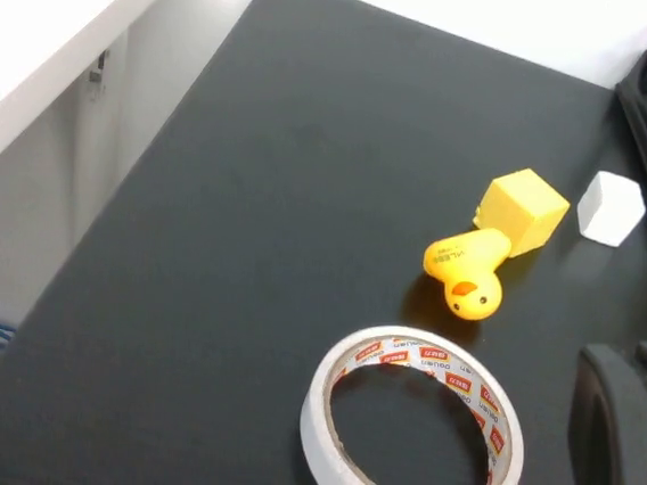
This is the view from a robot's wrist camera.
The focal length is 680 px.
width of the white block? 4.2 cm
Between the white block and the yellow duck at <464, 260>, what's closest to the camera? the yellow duck
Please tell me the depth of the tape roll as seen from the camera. 33.2 cm
